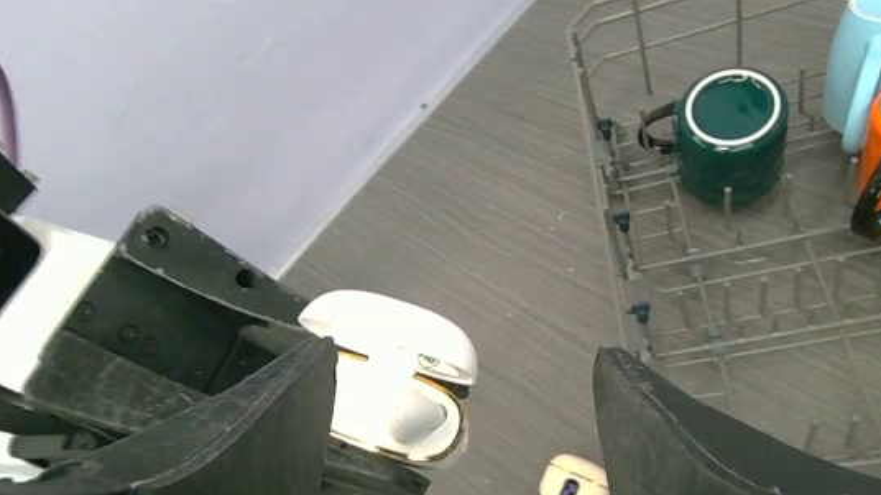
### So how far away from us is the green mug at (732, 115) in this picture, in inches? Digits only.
19.3

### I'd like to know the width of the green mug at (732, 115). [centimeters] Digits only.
10.5

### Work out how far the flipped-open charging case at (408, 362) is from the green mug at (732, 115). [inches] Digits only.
16.1

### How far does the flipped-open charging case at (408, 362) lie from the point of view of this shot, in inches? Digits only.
7.0

